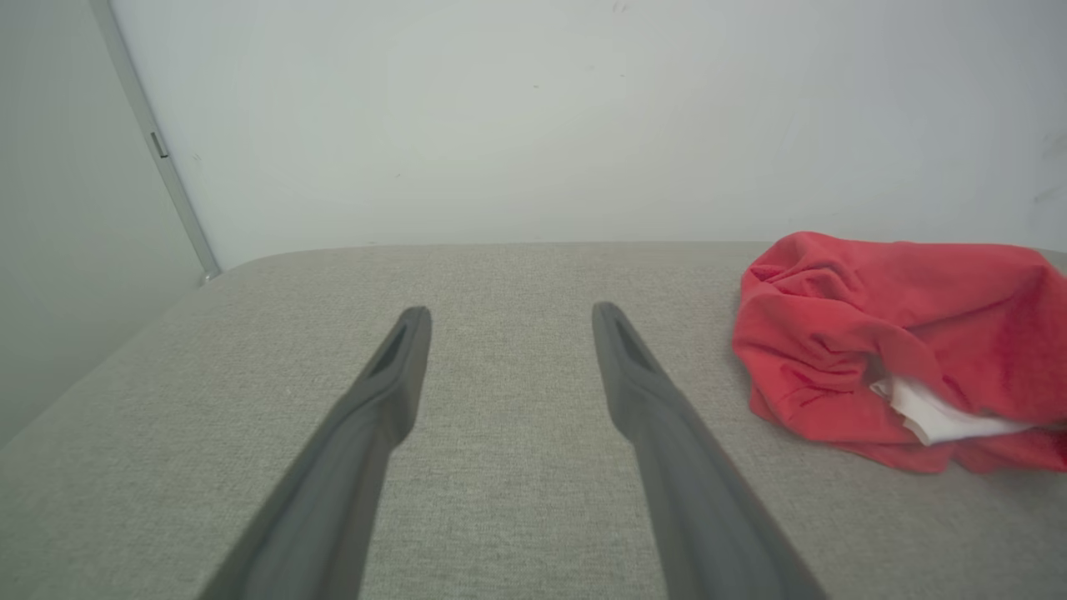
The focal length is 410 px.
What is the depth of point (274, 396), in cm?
26.7
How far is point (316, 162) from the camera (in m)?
0.61
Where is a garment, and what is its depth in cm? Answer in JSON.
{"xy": [939, 315], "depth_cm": 20.9}
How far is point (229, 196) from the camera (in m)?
0.64
